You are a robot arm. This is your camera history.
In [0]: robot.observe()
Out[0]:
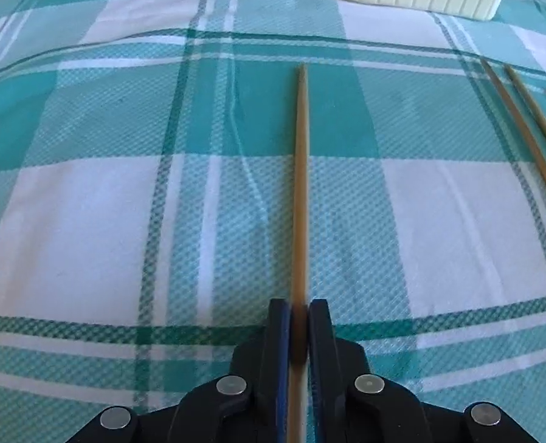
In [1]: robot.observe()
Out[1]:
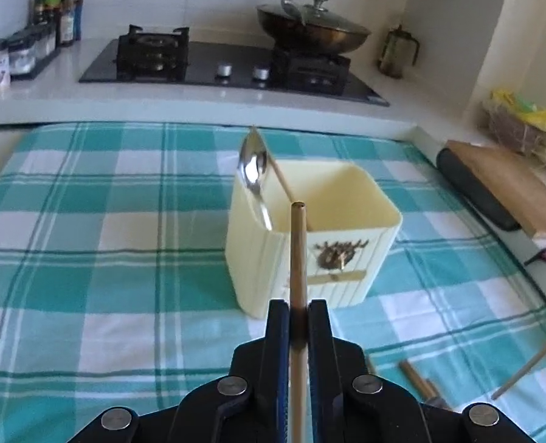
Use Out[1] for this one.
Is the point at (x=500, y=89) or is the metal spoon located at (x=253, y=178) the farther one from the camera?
the point at (x=500, y=89)
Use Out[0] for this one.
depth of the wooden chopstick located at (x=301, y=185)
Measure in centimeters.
15.6 cm
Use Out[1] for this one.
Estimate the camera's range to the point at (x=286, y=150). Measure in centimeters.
72.1 cm
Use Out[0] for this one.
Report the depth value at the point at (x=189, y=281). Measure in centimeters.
13.3 cm
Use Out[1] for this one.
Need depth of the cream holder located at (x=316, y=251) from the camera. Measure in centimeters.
35.3 cm
